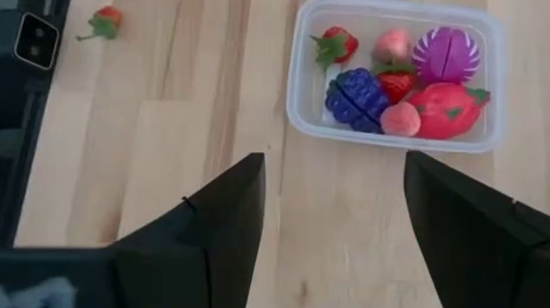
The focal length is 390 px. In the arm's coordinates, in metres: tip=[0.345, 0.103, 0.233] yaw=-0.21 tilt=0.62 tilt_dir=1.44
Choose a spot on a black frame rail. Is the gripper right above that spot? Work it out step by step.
Black frame rail: pixel (30, 137)
Spot straight below the gripper: (324, 193)
Gap right in the picture: about -0.275 m
Gap up in the picture: about 0.050 m
Picture right, in the arm's axes = (cos(yaw), sin(yaw)) = (cos(-0.21), sin(-0.21)) = (0.978, -0.208)
Picture up, in the arm's axes = (-sin(yaw), cos(yaw)) = (0.208, 0.978)
Move = gap right * picture right + gap up * picture up = -0.275 * (0.978, -0.208) + 0.050 * (0.208, 0.978) = (-0.259, 0.106) m
Goal = tip + move = (0.345, 0.103) + (-0.259, 0.106) = (0.086, 0.209) m
Length of the move = sqrt((-0.259)^2 + 0.106^2) = 0.280 m
Lined up (within 0.02 m)? 0.280 >= 0.02, so no
